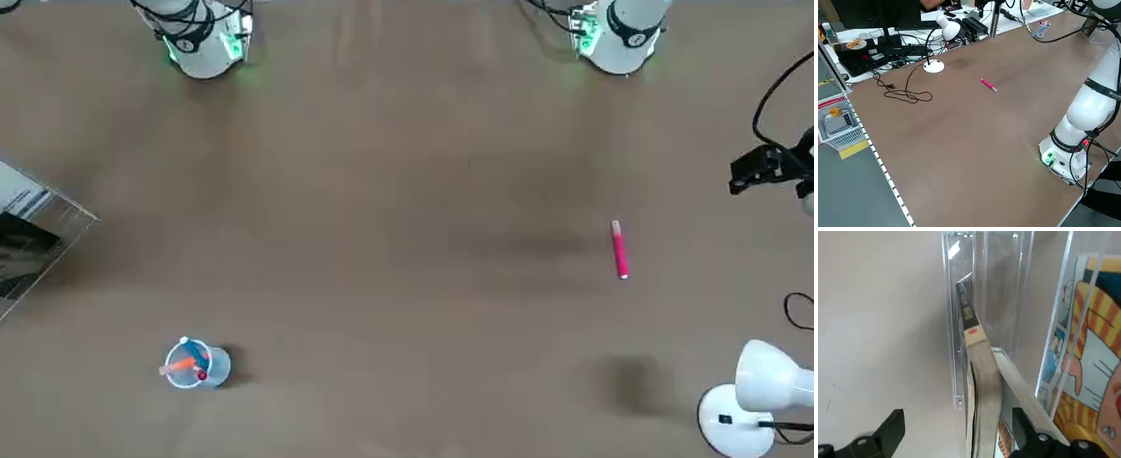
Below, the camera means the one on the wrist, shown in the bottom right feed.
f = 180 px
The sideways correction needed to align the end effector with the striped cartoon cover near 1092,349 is eight centimetres right.
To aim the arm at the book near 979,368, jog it one centimetre right and five centimetres up.
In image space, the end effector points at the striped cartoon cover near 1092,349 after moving up.
